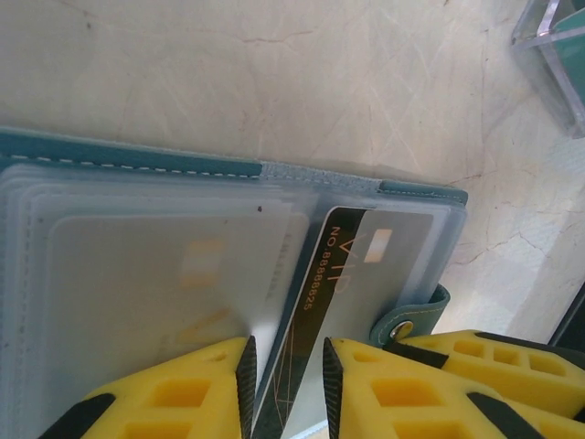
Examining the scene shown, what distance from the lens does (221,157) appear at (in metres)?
0.076

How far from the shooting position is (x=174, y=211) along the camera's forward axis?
0.213ft

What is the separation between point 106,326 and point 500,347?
5.16 inches

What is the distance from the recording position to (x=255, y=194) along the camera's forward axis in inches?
2.98

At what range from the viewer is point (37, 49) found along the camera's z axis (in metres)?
0.053

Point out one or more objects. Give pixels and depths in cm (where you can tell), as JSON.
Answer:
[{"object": "credit card", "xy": [375, 274], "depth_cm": 11.2}, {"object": "clear sleeve", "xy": [137, 265]}]

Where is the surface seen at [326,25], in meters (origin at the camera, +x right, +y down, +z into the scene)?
(0.009, -0.043, 0.079)

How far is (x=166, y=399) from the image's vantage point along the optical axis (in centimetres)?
6.9

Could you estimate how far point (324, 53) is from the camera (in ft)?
0.267

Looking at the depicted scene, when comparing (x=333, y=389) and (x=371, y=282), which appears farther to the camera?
(x=371, y=282)

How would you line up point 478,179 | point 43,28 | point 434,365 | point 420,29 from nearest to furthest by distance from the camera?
point 43,28 → point 420,29 → point 434,365 → point 478,179

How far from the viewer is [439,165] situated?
5.05 inches

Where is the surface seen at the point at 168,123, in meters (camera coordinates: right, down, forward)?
(-0.023, -0.019, 0.068)

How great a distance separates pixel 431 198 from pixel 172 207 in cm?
9.5

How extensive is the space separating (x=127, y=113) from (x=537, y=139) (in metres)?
0.180

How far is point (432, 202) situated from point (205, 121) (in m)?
0.081

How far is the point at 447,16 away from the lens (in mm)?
99

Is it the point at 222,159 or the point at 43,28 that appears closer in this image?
the point at 43,28
